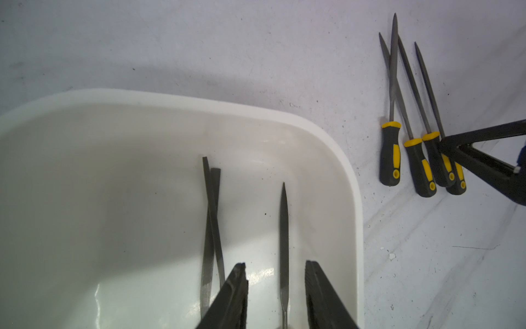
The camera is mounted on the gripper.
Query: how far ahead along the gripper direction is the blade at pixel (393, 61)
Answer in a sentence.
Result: The blade at pixel (393, 61) lies ahead of the gripper tips, along the gripper axis, by 0.173 m.
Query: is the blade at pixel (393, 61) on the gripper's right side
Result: yes
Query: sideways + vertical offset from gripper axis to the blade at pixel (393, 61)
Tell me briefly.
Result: Go 0.138 m right and 0.092 m up.
